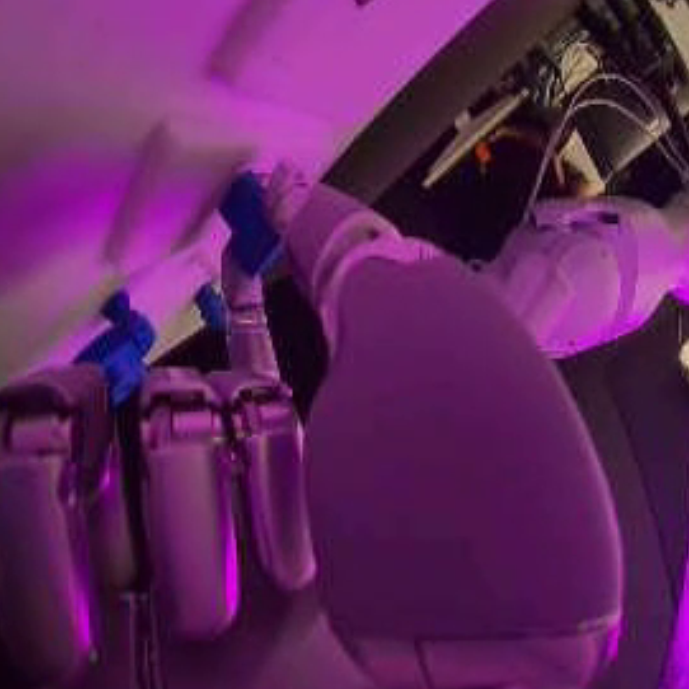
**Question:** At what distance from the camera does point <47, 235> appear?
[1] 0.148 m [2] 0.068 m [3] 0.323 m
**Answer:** [2]

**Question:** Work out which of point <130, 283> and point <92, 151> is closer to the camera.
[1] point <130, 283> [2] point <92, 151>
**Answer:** [2]

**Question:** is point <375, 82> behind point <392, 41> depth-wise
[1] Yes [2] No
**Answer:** [1]

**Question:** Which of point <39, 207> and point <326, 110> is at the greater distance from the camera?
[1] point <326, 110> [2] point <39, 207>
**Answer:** [1]

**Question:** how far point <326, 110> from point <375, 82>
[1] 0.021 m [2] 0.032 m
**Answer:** [2]

